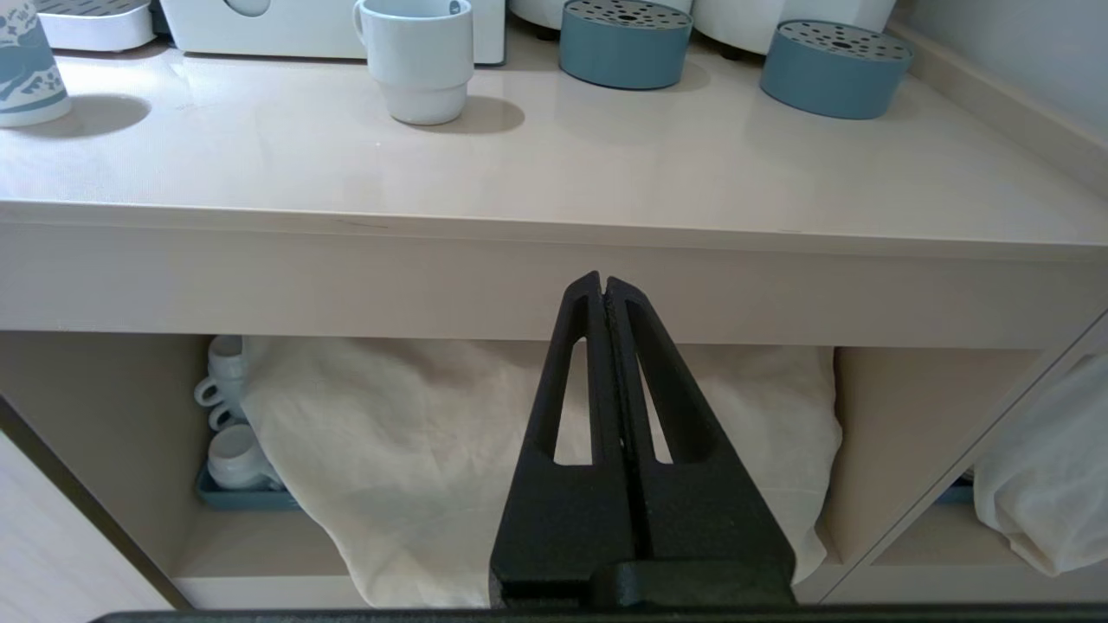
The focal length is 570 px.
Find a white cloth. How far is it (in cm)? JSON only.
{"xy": [386, 416], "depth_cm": 62.6}
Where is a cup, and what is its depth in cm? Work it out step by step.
Location: (413, 31)
Edge pixels: (367, 62), (473, 62)
Size in pixels = 473 − 367 = 106 px
Actual size ≈ 7.2 cm
Distance from the camera = focal length × actual size ÷ size in pixels = 570 × 7.2 ÷ 106 = 38.7 cm
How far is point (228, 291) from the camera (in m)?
0.354
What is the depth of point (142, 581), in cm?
59.3
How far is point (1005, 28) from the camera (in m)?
0.557
